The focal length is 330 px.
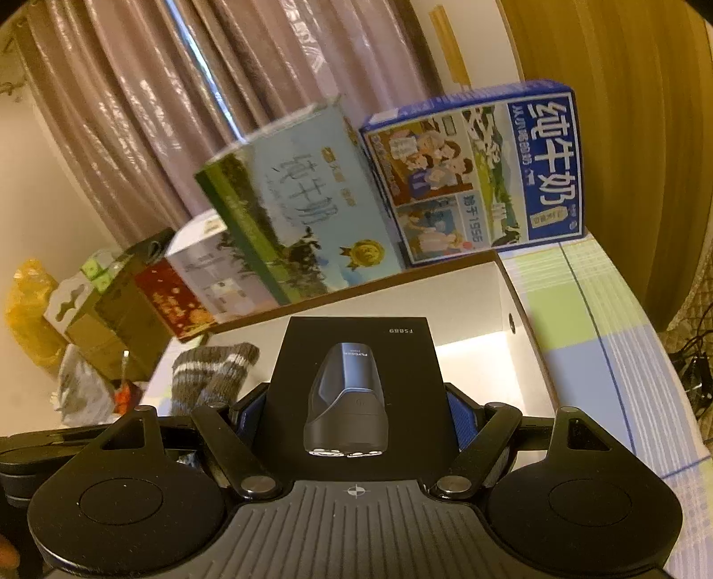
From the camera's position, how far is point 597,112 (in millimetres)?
355

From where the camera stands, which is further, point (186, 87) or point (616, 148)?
point (186, 87)

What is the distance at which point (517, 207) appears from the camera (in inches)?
15.76

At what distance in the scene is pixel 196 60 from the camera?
3.049 feet

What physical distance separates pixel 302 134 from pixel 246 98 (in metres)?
1.009

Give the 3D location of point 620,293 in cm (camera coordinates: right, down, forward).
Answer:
(32.8, -1.7, 31.7)

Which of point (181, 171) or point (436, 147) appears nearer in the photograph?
point (436, 147)

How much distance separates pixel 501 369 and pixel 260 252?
0.345 metres

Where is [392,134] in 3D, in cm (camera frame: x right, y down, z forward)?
(4.4, -21.1, 36.5)

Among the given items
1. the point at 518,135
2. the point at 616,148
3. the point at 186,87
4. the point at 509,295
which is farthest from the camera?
the point at 186,87

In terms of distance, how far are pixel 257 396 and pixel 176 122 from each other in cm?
149.9

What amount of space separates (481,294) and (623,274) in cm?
51.5

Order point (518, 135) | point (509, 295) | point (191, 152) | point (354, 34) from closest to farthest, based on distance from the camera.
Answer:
point (509, 295), point (518, 135), point (354, 34), point (191, 152)

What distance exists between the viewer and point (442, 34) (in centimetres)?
58.5

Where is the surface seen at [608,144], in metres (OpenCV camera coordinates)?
(0.420, -0.273, 0.385)

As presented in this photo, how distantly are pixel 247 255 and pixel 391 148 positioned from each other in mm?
245

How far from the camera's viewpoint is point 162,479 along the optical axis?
0.051 m

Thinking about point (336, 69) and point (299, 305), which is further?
point (336, 69)

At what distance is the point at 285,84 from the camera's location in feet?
3.432

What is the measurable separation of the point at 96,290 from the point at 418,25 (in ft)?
5.533

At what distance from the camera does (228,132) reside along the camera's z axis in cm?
114.4

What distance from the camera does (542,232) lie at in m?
0.415

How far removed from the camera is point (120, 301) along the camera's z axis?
3.341 ft
